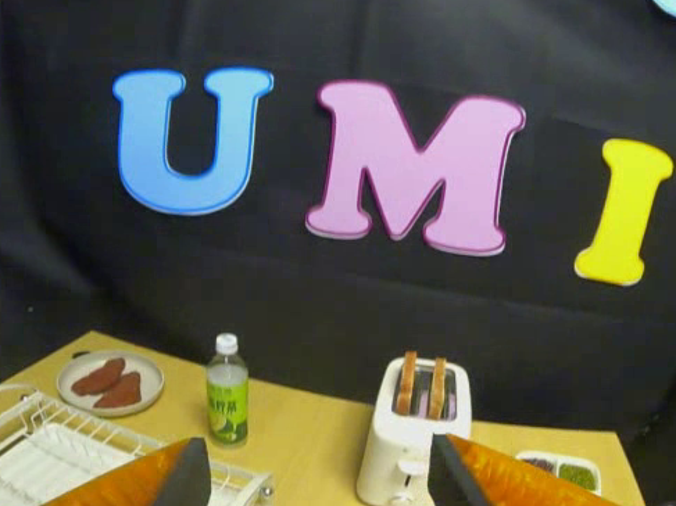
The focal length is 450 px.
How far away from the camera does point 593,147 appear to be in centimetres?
67.2

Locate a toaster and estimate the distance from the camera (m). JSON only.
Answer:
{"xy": [410, 433], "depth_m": 0.472}

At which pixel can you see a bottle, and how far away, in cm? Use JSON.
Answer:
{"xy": [226, 390], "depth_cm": 56.7}

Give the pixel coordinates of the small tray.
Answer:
(565, 470)

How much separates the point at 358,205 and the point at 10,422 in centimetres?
69.1

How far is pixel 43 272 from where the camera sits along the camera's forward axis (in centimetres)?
87.0

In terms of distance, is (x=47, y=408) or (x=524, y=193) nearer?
(x=47, y=408)

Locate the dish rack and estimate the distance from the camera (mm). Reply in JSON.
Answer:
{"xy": [35, 454], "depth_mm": 469}

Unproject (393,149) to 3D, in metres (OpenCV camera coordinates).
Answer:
(0.090, -0.193, 0.713)

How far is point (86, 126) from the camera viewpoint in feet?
2.533

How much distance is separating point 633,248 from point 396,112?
20.19 inches

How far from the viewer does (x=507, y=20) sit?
62.8 cm

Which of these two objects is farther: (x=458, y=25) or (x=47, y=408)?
(x=458, y=25)

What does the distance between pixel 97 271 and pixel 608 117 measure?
104.0 centimetres

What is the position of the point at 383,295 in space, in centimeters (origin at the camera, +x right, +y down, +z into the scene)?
(8.0, 8.6, 78.5)

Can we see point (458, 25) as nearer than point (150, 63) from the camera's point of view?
Yes

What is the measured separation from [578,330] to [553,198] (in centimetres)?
29.2

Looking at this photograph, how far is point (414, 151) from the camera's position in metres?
0.711

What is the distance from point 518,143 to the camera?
2.256ft

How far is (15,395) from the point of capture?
0.582 m

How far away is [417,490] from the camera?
0.477 metres
